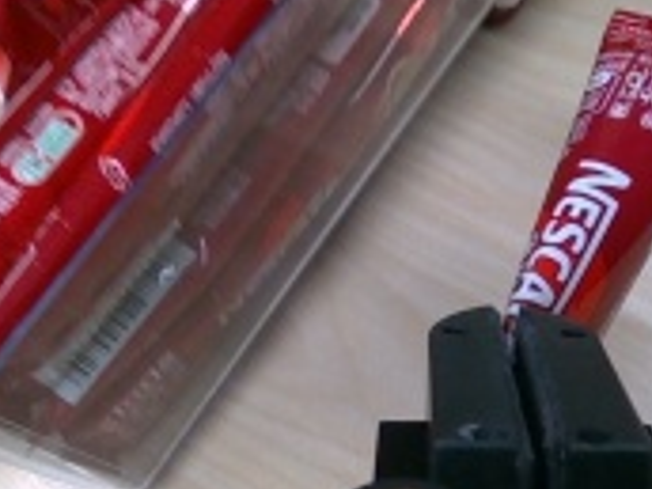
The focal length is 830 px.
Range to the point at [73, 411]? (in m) 0.138 m.
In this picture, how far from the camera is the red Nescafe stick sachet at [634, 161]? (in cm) 12.1 cm.
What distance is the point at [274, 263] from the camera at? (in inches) 6.7 in.
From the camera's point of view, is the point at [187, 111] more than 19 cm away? No.
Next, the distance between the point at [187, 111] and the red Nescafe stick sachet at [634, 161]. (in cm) 6.9 cm.
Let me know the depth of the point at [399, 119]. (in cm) 18.5 cm.
